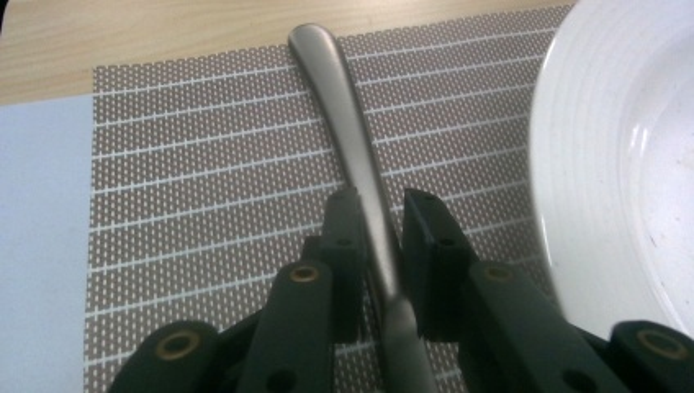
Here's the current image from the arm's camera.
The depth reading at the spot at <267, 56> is 5.3 in.
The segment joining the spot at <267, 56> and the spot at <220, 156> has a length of 1.7 in.
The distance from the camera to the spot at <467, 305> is 2.7 in.
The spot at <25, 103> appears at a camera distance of 4.9 in.
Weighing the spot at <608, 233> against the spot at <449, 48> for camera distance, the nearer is the spot at <608, 233>.
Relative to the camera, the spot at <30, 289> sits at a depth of 4.0 in.
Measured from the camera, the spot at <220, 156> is 4.7 in away.
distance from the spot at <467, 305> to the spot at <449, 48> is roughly 4.2 in
